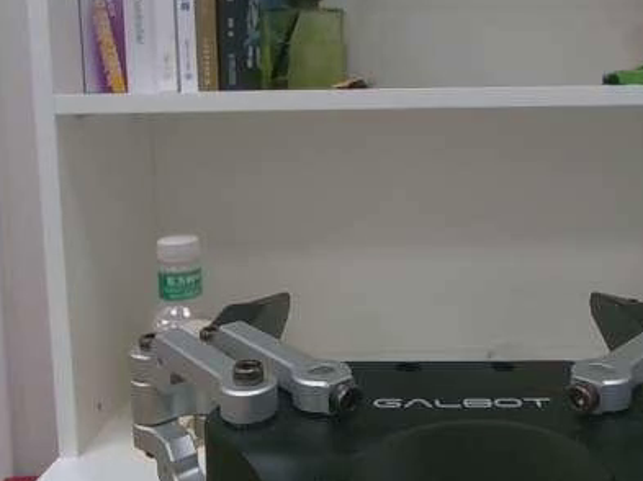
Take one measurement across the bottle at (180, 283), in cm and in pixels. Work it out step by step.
Physical span ≈ 3.9 cm
Endpoints: (159, 283), (201, 284)
Span in pixels = √((201 - 159)² + (284 - 283)²) = 42 px
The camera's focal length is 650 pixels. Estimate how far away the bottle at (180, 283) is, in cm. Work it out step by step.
Distance = focal length · physical span / span in pixels = 650 · 3.9 / 42 = 60.4 cm
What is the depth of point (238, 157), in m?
0.823
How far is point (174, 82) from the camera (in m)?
0.629
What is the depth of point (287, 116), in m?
0.821
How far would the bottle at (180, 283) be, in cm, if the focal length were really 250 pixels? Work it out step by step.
Distance = focal length · physical span / span in pixels = 250 · 3.9 / 42 = 23.2 cm
